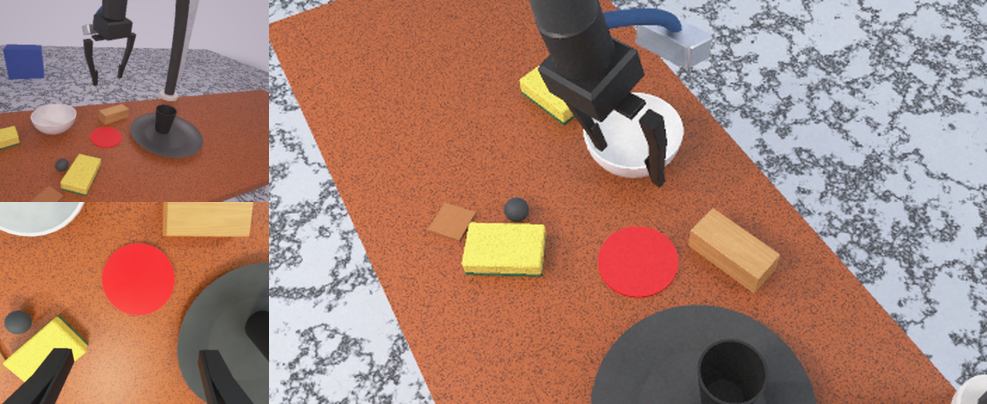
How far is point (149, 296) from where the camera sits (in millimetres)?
315

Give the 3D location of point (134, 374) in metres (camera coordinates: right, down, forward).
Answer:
(0.001, 0.113, 0.352)

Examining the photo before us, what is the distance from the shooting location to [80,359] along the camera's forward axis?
13.54 inches

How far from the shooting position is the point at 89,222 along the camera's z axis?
293 mm

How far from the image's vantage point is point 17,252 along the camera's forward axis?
0.302m

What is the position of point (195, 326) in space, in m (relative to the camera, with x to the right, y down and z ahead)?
(0.089, 0.035, 0.319)

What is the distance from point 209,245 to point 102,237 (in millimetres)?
147

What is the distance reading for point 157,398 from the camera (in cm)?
36.5

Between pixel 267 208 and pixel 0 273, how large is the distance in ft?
1.211

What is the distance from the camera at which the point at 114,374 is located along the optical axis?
352mm

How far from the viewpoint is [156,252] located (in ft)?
0.981

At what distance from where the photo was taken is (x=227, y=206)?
0.832 ft

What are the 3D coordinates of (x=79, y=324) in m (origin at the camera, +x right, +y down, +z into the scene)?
(-0.080, 0.031, 0.329)

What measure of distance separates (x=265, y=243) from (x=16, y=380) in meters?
0.420

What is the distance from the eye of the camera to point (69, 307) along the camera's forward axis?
32.2 cm
